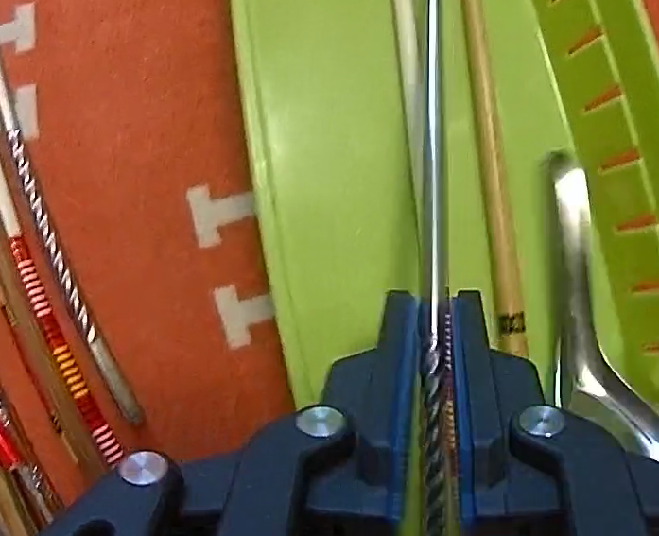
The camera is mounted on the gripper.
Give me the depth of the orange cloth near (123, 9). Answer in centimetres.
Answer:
16.1 centimetres
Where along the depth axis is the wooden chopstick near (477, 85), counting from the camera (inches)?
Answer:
6.8 inches
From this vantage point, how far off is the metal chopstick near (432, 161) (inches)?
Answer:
5.6 inches
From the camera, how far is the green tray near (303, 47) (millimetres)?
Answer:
168 millimetres
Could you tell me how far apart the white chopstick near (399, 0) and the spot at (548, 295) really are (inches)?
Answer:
4.2 inches
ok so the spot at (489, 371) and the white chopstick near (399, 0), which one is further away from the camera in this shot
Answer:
The white chopstick near (399, 0)
